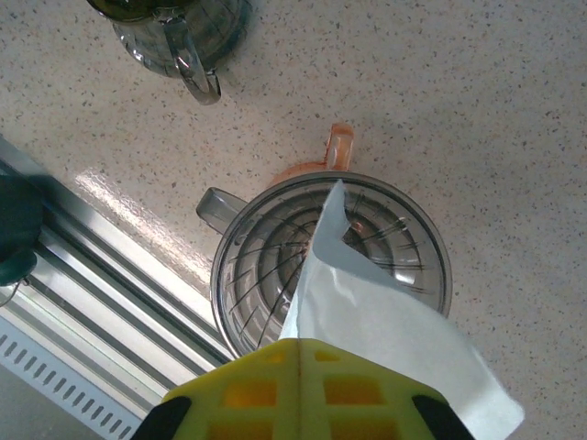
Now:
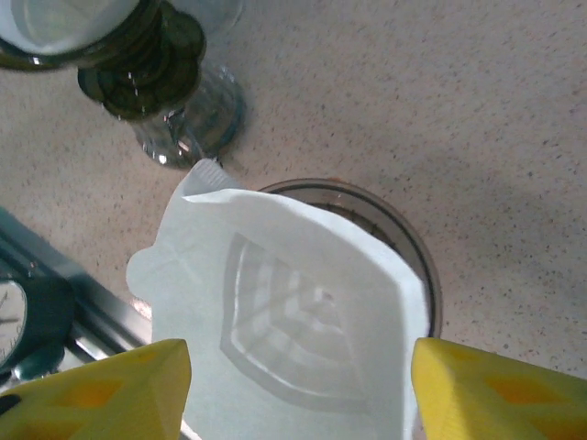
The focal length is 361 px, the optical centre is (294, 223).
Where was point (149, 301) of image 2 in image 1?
moved
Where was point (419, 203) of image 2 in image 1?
[416, 154]
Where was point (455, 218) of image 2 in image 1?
[445, 175]
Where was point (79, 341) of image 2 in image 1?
[48, 246]
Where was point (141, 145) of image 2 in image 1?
[119, 34]
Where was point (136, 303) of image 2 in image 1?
[112, 216]
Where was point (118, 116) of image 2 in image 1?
[101, 12]
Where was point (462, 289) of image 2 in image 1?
hidden
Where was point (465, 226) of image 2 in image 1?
[452, 185]
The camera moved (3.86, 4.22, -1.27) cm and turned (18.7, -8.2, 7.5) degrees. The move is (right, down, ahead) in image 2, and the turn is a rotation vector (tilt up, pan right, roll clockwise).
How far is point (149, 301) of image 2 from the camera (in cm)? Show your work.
In image 1: it moved, so can't triangulate
Depth ≈ 12.8 cm
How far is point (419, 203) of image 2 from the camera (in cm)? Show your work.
In image 1: (416, 154)
Lens distortion: small
Corrected for the turn = (416, 154) rotated by (-18.7, 8.2, -7.5) degrees = (472, 253)
Parallax in x = 472 - 419 = 53 px
Pixels from centre = 472 - 294 = 178 px
Depth = (focal length × move right - pixels from centre × move ahead) / parallax = (361 × 3.86 - 178 × (-1.27)) / 53 = (1393.46 - (-226.06)) / 53 = 1619.52 / 53 = 30.6 cm
